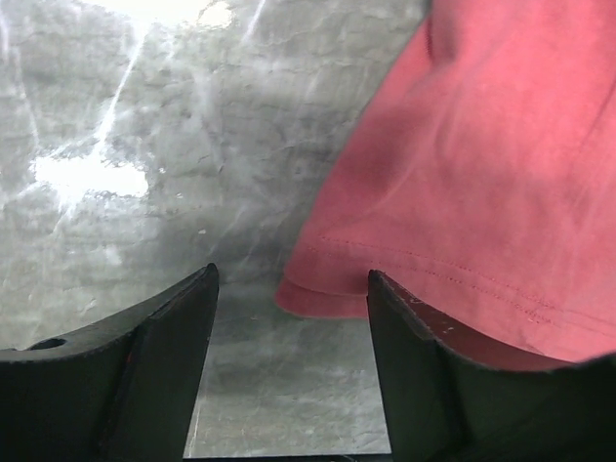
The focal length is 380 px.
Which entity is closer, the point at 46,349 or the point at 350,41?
the point at 46,349

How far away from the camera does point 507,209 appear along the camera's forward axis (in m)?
0.162

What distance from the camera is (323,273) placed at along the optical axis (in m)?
0.160

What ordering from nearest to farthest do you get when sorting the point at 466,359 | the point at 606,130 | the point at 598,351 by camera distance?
the point at 466,359, the point at 606,130, the point at 598,351

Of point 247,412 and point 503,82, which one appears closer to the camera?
point 503,82

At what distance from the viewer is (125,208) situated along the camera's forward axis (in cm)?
13.7

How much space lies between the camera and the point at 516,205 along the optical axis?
0.533 ft

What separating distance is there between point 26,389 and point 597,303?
23.3 cm

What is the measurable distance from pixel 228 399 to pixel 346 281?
78 millimetres

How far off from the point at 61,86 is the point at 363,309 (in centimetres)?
14.0

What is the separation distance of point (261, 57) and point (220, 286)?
3.45 inches

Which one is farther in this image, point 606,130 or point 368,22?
point 606,130

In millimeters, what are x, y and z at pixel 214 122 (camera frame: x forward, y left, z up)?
(133, 33, 38)

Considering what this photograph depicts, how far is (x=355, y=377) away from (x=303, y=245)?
0.075m

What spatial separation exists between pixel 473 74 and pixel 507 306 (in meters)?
0.104

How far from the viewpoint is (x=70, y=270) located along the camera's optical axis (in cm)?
14.1

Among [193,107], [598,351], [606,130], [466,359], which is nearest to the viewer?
[466,359]

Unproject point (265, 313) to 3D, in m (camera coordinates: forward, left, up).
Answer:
(0.163, 0.018, -0.035)

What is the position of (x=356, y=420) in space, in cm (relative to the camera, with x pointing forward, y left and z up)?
(19.4, -2.5, -9.7)

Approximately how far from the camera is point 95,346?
0.239ft

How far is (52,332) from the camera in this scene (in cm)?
14.8

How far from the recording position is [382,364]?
0.392 feet

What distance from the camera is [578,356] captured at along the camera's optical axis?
199 mm
